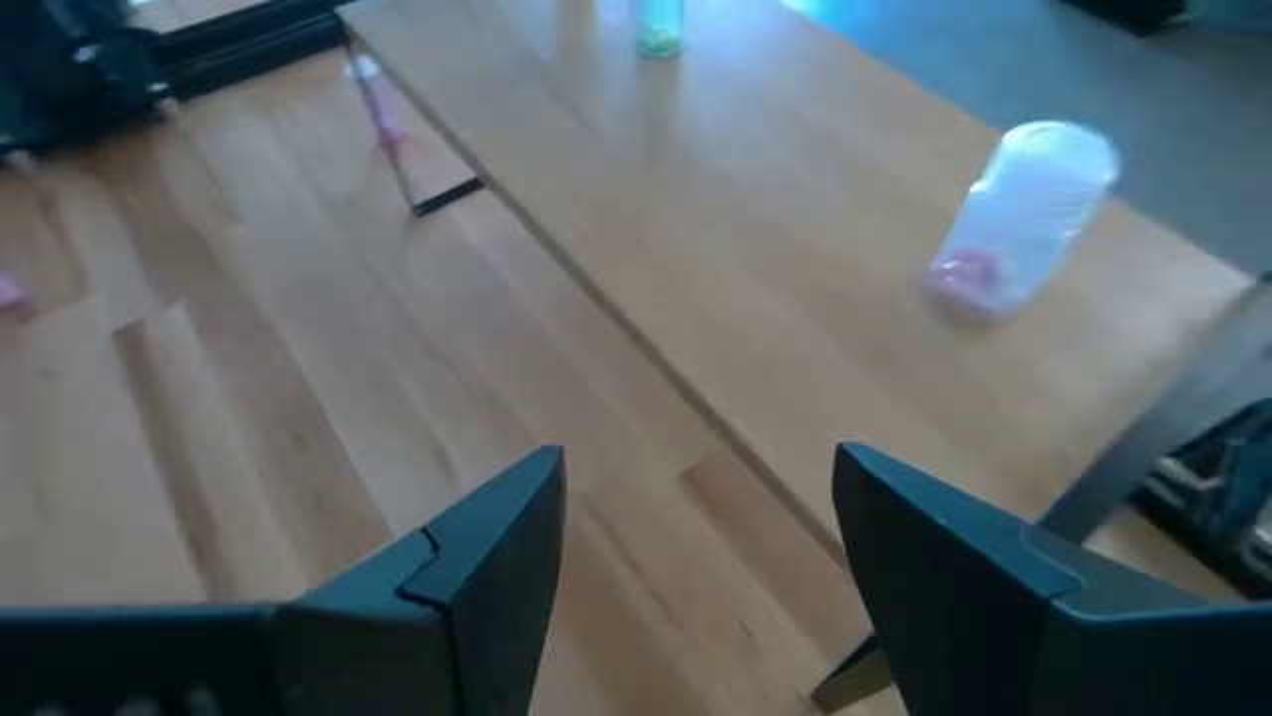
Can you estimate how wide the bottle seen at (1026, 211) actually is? 3.5 cm.
